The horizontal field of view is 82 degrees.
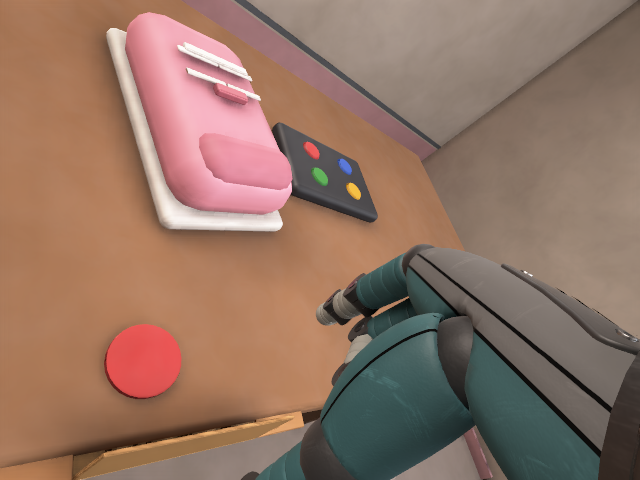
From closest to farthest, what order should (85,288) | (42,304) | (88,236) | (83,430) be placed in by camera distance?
(83,430) < (42,304) < (85,288) < (88,236)

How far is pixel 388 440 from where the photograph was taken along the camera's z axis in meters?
0.073

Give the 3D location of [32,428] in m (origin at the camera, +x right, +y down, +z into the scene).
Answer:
(-0.186, 0.122, 0.239)

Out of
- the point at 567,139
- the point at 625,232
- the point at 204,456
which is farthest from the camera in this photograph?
the point at 567,139

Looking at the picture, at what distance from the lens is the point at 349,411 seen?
0.078 meters

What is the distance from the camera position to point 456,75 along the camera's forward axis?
1963mm

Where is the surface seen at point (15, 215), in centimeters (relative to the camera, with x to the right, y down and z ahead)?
(-24.3, -2.0, 29.5)

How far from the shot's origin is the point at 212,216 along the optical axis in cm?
41.2

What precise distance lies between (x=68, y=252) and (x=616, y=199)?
2.173 m

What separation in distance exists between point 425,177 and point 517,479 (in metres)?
1.157

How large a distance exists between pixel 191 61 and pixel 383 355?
0.454m

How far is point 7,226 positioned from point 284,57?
1563 mm

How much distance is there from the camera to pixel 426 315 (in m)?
0.081

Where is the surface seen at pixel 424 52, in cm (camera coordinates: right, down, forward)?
(50.6, -90.8, 178.8)

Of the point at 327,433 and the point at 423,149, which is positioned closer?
the point at 327,433

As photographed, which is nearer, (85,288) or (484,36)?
(85,288)

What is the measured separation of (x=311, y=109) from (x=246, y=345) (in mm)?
582

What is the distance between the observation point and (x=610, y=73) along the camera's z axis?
6.098 ft

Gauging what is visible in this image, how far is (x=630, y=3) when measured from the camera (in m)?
1.838

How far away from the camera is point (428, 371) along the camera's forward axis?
71 mm

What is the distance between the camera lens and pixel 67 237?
314 mm

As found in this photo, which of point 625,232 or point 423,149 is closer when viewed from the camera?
point 625,232

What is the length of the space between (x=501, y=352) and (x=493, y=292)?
1.6cm
